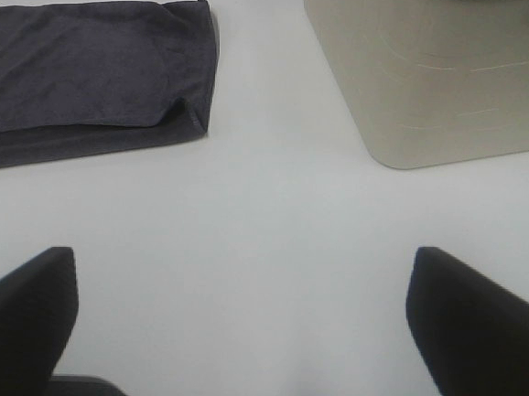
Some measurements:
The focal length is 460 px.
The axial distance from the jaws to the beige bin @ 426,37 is 21.5 cm.
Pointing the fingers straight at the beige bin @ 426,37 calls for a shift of 12.8 cm to the right and 3.9 cm up.
